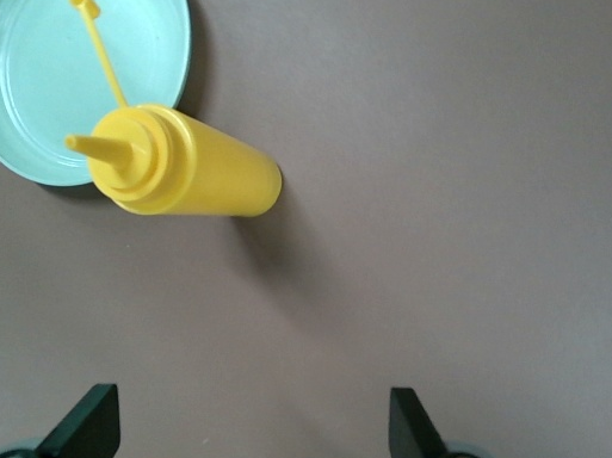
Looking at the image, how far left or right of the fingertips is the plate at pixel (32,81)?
7.6 in left
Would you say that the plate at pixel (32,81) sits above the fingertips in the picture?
yes
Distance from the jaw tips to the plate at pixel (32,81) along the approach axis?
8.8 in
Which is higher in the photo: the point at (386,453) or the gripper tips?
the gripper tips
